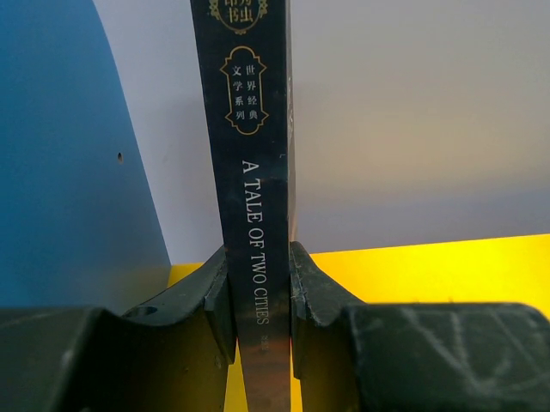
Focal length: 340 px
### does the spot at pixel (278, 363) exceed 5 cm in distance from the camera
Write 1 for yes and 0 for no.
1

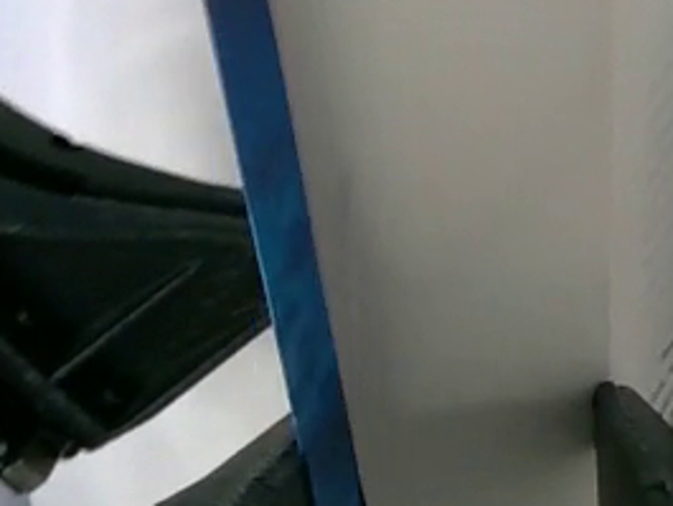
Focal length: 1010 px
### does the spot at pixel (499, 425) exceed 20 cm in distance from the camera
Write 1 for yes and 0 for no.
0

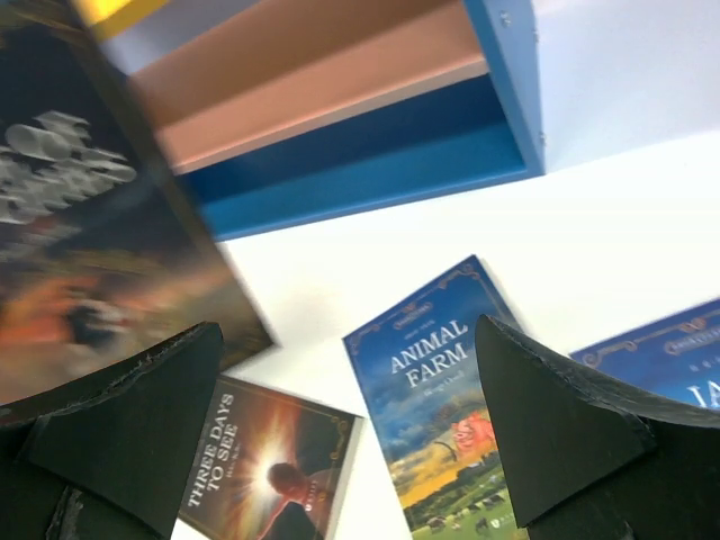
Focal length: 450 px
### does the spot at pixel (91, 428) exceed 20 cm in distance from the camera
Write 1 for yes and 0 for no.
0

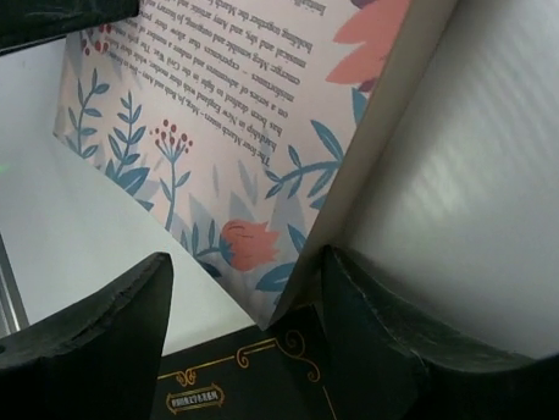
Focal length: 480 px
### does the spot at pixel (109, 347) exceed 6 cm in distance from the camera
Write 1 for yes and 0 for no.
1

